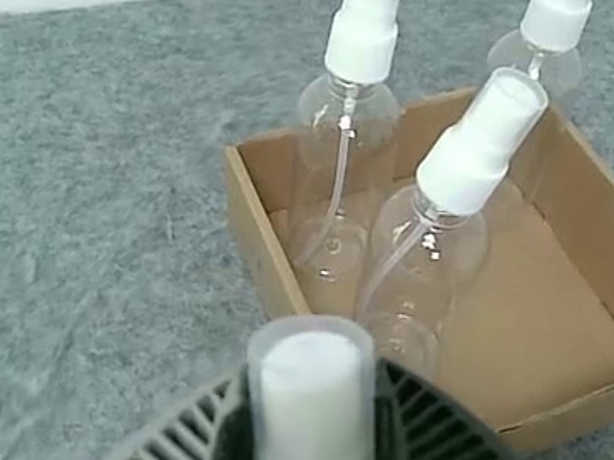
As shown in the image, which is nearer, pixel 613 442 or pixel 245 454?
pixel 245 454

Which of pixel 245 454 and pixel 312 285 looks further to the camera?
pixel 312 285

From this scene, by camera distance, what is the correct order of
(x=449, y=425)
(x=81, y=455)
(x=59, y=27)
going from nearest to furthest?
(x=449, y=425) < (x=81, y=455) < (x=59, y=27)

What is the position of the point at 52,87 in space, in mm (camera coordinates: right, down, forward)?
(-116, -65, 358)

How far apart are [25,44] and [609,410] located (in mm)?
308

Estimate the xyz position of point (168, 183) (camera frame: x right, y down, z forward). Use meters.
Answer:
(-0.059, -0.020, 0.328)

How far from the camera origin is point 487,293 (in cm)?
32.4

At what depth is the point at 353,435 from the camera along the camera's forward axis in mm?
121

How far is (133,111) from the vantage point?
1.149 feet

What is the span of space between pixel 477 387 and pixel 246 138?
0.487 ft

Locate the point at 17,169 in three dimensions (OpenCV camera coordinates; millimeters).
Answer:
(-123, -25, 331)

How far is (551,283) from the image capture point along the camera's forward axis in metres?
0.332

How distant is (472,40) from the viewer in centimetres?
44.8

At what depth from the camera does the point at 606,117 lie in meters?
0.406

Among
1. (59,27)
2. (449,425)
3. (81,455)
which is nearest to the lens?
(449,425)

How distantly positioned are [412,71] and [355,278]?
16.7 centimetres

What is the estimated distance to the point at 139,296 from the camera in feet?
0.979

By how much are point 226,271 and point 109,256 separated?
4.7cm

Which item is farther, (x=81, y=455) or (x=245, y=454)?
(x=81, y=455)

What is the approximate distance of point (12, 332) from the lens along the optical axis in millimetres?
290

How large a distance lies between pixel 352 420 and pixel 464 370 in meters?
0.192

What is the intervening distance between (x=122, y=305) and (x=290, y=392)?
19.3cm

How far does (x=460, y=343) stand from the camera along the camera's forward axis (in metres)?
0.309
